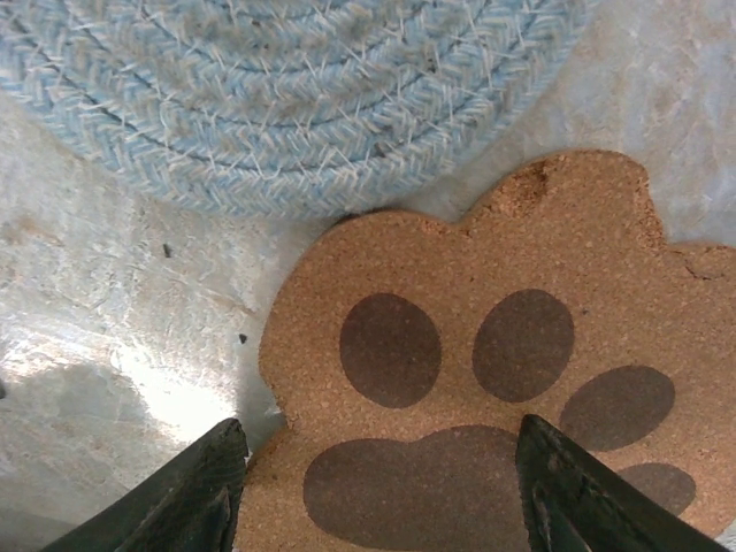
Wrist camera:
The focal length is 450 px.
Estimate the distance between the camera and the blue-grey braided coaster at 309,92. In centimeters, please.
7.3 cm

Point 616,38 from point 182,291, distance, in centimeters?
9.3 cm

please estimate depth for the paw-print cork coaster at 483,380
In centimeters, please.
9.1 cm

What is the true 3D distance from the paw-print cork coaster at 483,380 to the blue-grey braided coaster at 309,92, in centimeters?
6.3 cm

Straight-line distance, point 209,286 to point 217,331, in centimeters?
1.0 cm

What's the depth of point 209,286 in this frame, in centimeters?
8.9 cm

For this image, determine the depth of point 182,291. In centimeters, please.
8.9 cm

